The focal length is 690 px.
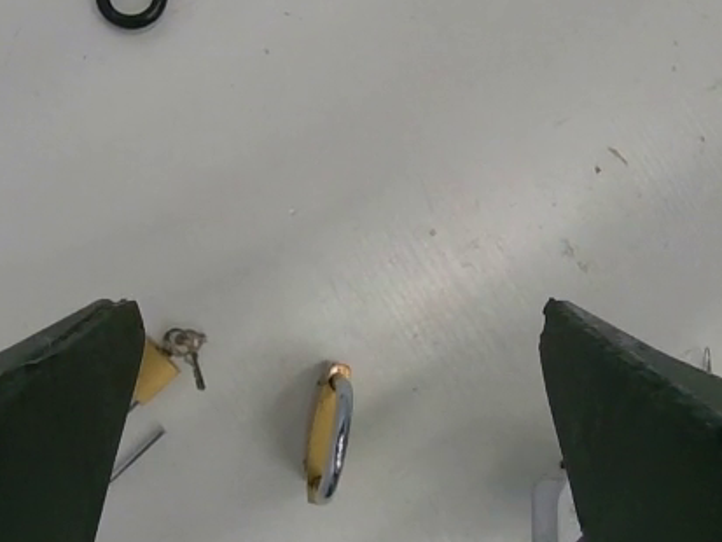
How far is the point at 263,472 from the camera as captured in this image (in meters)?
0.38

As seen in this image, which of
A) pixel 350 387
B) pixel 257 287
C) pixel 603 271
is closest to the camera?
pixel 350 387

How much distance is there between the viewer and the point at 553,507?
10.08 inches

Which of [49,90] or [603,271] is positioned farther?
[603,271]

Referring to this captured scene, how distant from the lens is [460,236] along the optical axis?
402 mm

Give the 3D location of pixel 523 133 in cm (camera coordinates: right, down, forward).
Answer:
(9.8, -8.3, 41.3)

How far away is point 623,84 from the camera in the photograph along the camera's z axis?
42.4 centimetres

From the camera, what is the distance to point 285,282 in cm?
38.7

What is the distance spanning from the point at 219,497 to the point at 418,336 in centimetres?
13.9

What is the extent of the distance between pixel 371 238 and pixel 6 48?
0.782 feet

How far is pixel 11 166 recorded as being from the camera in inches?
14.72

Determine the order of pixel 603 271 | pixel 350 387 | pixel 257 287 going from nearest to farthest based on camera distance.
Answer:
1. pixel 350 387
2. pixel 257 287
3. pixel 603 271

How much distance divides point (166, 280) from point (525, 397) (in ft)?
0.70

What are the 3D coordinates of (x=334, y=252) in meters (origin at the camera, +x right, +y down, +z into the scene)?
(-0.015, -0.011, 0.392)

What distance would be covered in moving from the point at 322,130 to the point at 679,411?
0.33m

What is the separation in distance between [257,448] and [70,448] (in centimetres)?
27.3

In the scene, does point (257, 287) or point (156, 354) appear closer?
point (156, 354)

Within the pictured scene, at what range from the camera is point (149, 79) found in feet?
1.27

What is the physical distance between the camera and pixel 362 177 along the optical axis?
0.40m

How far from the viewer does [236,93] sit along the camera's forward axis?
39.4 cm

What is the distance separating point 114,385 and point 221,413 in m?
0.25

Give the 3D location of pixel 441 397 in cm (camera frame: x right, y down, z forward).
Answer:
(4.5, 7.1, 39.1)

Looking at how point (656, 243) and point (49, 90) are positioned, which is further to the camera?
point (656, 243)
